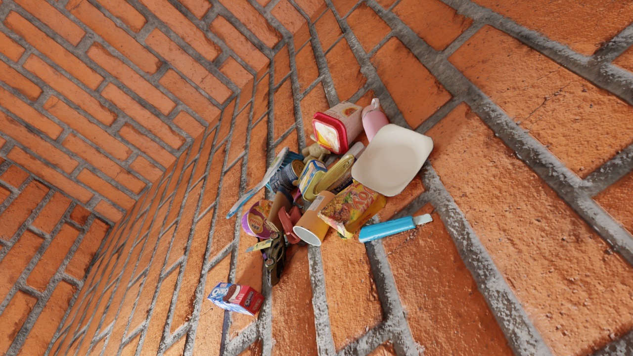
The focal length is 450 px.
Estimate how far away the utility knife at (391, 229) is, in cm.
91.5
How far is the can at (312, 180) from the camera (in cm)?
125.9
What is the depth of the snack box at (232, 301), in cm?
120.0
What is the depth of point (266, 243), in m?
1.280
